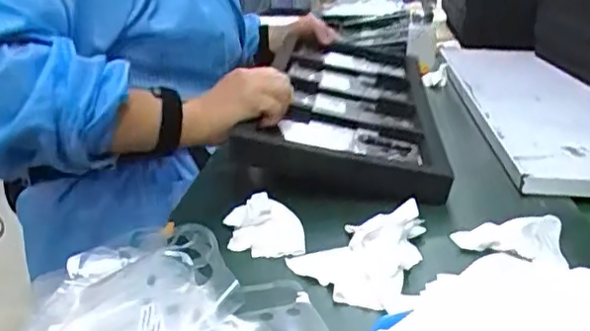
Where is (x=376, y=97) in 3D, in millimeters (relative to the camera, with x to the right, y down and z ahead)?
(112, -94, 859)

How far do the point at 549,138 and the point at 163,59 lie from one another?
0.475 m

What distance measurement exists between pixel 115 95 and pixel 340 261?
0.248 metres

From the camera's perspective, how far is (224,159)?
0.656 metres

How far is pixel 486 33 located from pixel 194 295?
107.3 centimetres

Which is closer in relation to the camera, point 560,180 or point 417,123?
point 560,180

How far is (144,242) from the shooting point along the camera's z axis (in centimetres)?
44.7

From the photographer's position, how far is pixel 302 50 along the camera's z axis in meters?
0.995

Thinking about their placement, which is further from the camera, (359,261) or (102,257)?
(359,261)

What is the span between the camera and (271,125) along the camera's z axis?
0.655m

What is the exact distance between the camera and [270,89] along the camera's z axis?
69.9 centimetres

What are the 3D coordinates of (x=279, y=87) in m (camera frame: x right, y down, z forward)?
(-0.019, -0.093, 0.743)

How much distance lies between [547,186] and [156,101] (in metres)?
0.401

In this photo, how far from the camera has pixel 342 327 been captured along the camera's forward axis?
42.4 centimetres

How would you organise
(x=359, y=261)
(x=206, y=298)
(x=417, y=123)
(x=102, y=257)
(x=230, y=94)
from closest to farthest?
(x=206, y=298) < (x=102, y=257) < (x=359, y=261) < (x=230, y=94) < (x=417, y=123)

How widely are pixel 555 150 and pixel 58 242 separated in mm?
679

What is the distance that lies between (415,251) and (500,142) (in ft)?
0.790

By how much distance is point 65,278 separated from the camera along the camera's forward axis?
17.33 inches

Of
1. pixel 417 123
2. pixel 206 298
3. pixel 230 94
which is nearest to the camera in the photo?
pixel 206 298

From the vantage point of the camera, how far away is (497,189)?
62.0 centimetres

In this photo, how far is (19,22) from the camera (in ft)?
1.982

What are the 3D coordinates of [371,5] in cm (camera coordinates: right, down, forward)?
(23.0, -48.5, 188.9)
